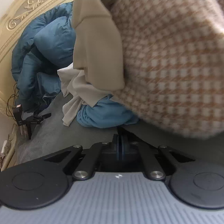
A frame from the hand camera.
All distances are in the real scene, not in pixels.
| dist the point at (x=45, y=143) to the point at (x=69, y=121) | 13.0 centimetres. |
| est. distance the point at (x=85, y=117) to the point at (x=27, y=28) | 68.8 centimetres. |
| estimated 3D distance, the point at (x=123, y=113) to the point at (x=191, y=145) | 11.6 centimetres. |
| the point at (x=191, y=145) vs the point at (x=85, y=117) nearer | The point at (x=191, y=145). |
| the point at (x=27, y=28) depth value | 49.4 centimetres. |
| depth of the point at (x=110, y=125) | 22.1 centimetres. |
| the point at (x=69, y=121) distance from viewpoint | 31.8 centimetres. |
